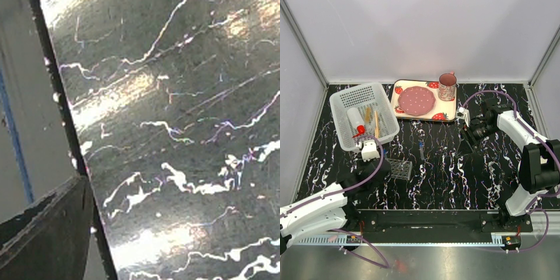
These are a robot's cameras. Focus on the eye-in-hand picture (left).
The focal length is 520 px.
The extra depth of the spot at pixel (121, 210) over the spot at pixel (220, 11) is 0.068 m.
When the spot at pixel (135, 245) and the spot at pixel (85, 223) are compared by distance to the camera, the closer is the spot at pixel (85, 223).
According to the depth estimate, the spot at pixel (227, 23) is 0.286 m from the camera.
